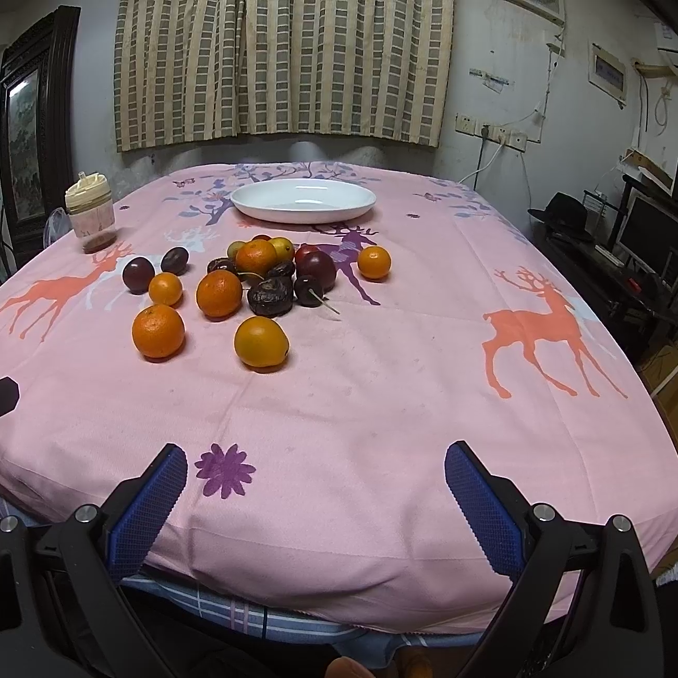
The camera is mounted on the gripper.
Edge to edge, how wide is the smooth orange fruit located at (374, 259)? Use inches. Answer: roughly 1.5 in
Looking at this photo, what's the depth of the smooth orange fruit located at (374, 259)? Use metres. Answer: roughly 0.333 m
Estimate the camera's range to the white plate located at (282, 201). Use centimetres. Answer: roughly 56.4 cm
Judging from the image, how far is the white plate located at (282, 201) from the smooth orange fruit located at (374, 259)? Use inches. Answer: roughly 12.9 in
